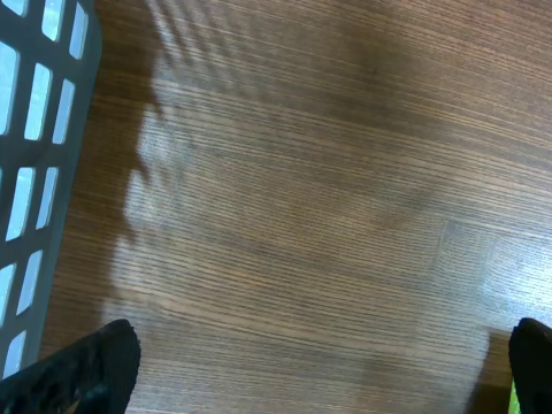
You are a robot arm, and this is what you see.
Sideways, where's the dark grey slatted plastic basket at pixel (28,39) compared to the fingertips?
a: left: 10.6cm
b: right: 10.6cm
a
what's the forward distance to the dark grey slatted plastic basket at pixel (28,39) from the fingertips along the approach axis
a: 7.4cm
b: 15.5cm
a
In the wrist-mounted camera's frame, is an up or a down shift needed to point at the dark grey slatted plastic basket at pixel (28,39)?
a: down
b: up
b
